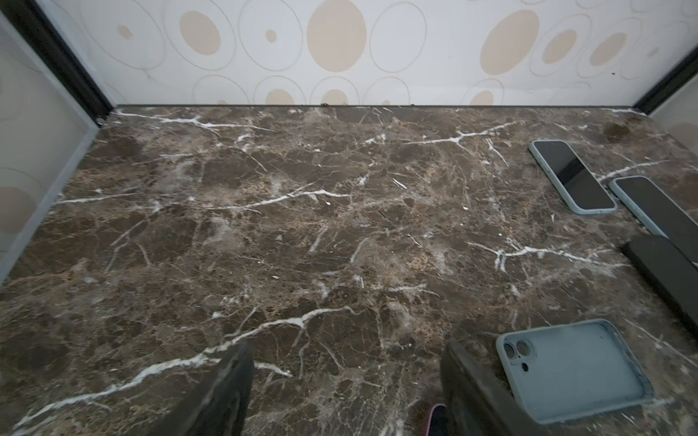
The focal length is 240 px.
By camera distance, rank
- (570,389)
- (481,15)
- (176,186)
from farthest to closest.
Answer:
(481,15) > (176,186) > (570,389)

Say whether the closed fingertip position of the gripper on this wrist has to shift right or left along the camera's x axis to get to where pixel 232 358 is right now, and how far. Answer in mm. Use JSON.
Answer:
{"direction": "left", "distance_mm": 37}

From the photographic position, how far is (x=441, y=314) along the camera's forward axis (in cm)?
28.1

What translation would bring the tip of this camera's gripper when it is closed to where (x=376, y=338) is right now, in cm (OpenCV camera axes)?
(3.3, 7.0, 16.8)

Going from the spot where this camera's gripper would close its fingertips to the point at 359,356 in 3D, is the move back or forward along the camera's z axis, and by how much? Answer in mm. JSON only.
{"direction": "forward", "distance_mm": 158}

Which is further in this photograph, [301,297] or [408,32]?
[408,32]

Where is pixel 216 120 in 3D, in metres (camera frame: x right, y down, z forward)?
(-0.226, -0.160, 0.428)

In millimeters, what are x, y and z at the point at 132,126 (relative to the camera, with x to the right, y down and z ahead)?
(-354, -142, 405)

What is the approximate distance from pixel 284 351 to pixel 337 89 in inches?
17.54

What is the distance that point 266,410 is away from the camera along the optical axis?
0.22 meters

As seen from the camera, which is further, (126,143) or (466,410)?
(126,143)

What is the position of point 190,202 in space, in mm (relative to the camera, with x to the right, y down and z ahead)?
(-214, -20, 336)

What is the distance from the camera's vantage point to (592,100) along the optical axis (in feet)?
1.91

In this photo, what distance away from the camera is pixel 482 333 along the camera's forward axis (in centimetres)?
27.4

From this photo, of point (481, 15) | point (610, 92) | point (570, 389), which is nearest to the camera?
point (570, 389)

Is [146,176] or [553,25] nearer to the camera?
[146,176]

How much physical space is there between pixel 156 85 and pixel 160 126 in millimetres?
94

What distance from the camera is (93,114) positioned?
438 mm

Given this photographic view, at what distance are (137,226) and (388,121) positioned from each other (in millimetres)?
419

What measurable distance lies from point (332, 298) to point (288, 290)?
51mm

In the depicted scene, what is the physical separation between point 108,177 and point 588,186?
737 millimetres

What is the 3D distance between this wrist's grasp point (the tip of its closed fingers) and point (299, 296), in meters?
0.20

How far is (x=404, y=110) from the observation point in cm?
48.8

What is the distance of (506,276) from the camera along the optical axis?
0.31 m

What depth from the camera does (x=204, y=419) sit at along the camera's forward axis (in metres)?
0.06

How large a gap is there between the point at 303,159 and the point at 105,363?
0.32 meters

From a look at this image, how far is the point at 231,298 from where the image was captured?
0.27 m
